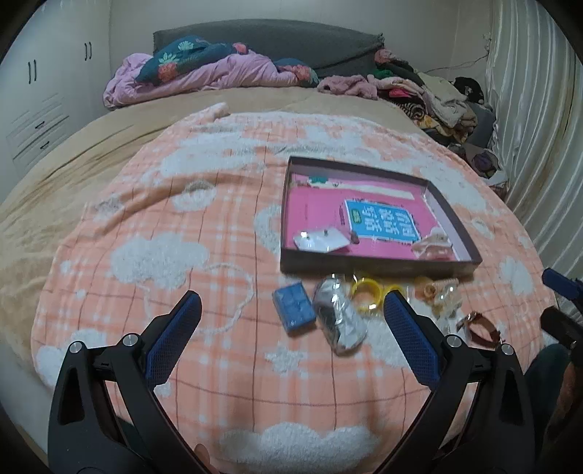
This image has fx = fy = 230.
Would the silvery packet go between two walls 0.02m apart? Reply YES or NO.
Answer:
NO.
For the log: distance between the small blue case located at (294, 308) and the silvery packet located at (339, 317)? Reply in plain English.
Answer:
Going straight from the small blue case to the silvery packet covers 0.044m.
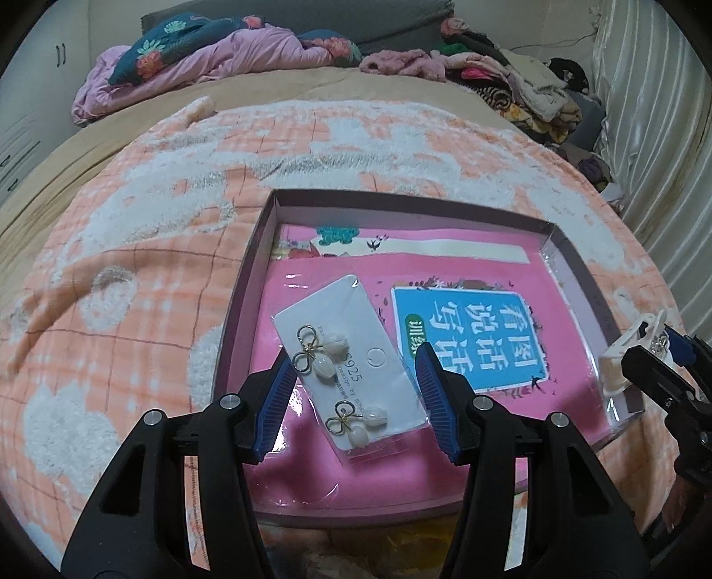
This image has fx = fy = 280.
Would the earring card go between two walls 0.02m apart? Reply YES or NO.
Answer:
NO.
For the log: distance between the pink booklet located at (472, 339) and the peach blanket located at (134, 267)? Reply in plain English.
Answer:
Going straight from the pink booklet to the peach blanket covers 0.279m.
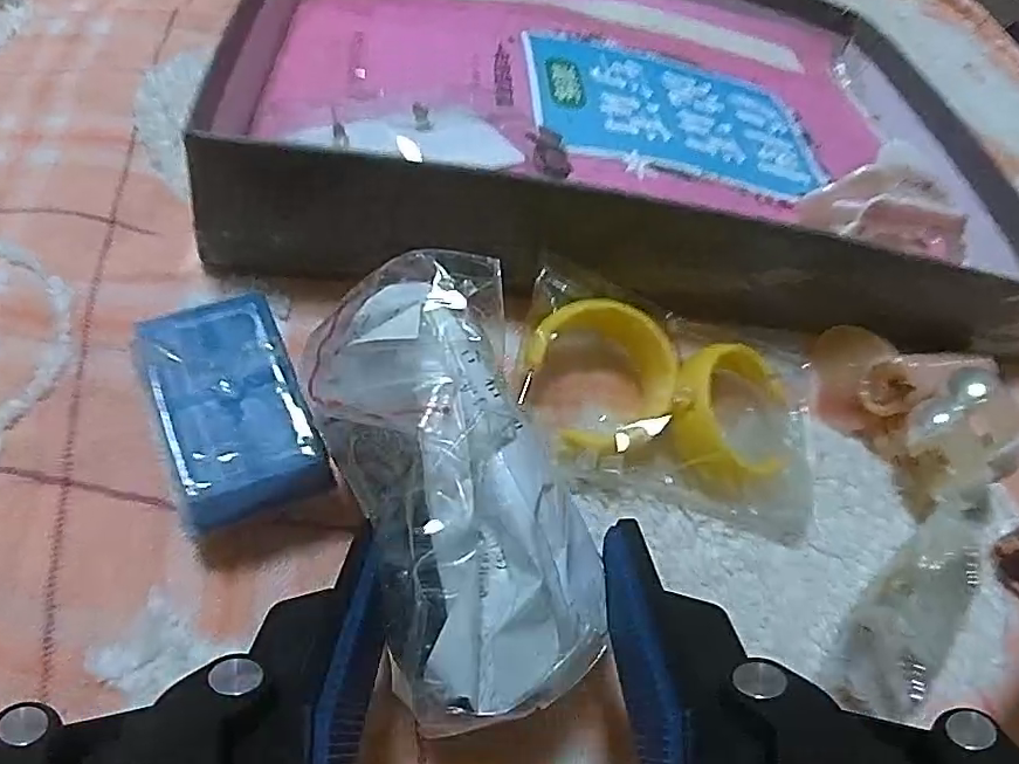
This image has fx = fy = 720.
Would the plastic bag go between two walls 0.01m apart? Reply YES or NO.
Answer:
NO.
